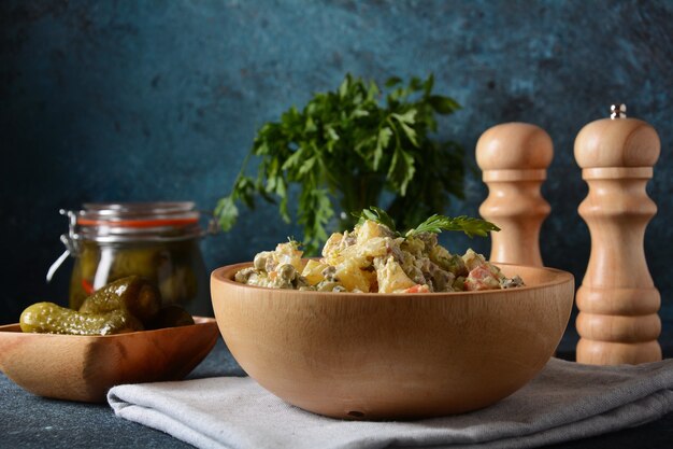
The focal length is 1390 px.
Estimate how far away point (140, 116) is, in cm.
131.8
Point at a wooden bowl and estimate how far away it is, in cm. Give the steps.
Pixel: (395, 345)
Edges: (227, 345), (559, 338)
Size in the image = √((559 - 227)² + (345 - 338)²) = 332 px
True size ≈ 19.3 cm
Depth = focal length × true size / size in the image = 1390 × 19.3 / 332 = 80.8 cm
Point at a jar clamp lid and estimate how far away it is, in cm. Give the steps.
Pixel: (130, 225)
Edges: (61, 236), (214, 219)
Size in the image = √((214 - 61)² + (236 - 219)²) = 154 px
True size ≈ 12.5 cm
Depth = focal length × true size / size in the image = 1390 × 12.5 / 154 = 112.8 cm
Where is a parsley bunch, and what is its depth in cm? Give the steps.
Pixel: (353, 156)
Edges: (217, 204), (456, 143)
Size in the image = √((456 - 217)² + (204 - 143)²) = 247 px
True size ≈ 20.6 cm
Depth = focal length × true size / size in the image = 1390 × 20.6 / 247 = 115.9 cm
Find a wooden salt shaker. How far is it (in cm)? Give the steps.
Pixel: (618, 242)
Edges: (616, 104), (618, 363)
Size in the image = √((618 - 616)² + (363 - 104)²) = 259 px
True size ≈ 18.3 cm
Depth = focal length × true size / size in the image = 1390 × 18.3 / 259 = 98.2 cm
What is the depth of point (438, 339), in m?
0.796
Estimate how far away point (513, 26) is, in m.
1.231
